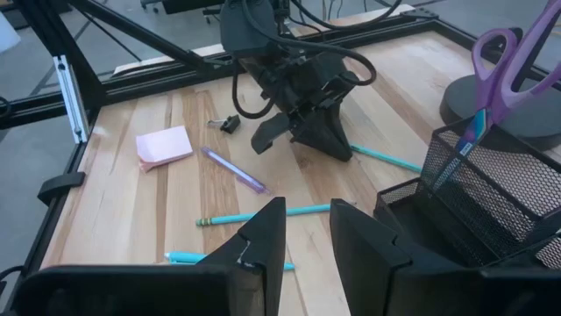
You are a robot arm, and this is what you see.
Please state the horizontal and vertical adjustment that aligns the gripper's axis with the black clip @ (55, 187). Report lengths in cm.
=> To center the black clip @ (55, 187) on the tool axis, the gripper moves 33 centimeters to the left and 12 centimeters down.
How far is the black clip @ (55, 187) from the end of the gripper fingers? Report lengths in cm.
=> The fingertips are 43 centimeters from the black clip @ (55, 187).
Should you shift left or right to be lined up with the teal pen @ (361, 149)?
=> It's right for the teal pen @ (361, 149).
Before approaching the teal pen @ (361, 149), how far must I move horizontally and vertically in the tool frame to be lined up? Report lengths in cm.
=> To line the gripper up with the teal pen @ (361, 149) in its own frame, it should move 10 centimeters to the right and 7 centimeters down.
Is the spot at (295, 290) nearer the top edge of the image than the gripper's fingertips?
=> No.
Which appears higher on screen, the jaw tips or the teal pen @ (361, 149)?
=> In the camera image, the teal pen @ (361, 149) appears higher than the jaw tips.
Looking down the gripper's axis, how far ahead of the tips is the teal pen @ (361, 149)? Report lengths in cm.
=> About 27 centimeters.
